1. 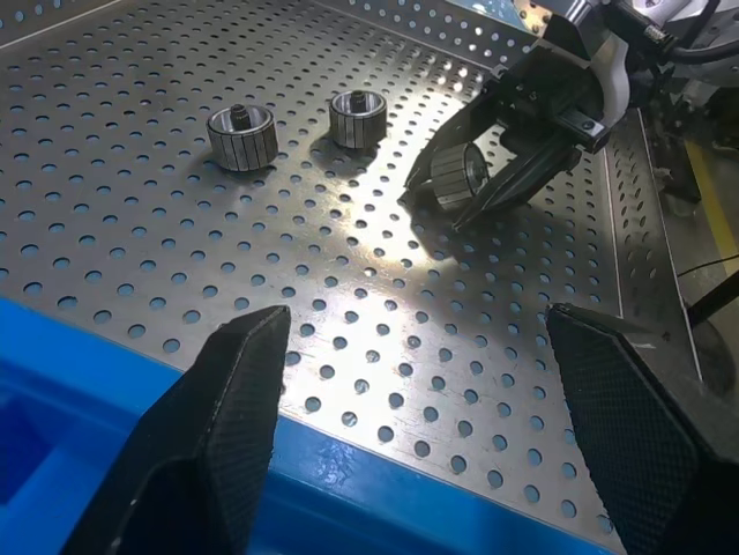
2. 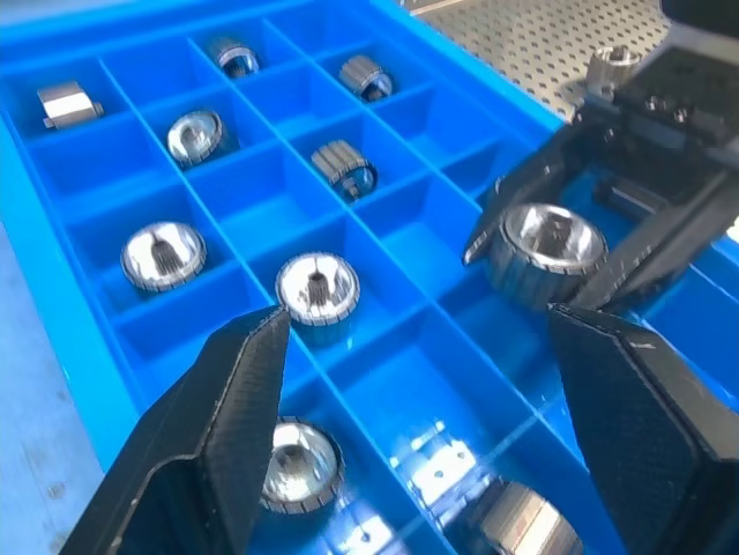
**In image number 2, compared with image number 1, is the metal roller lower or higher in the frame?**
Lower.

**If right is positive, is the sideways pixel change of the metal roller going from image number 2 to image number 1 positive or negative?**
Negative.

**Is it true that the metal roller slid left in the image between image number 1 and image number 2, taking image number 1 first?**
No.

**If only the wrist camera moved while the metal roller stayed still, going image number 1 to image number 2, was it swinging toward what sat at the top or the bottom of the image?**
The top.

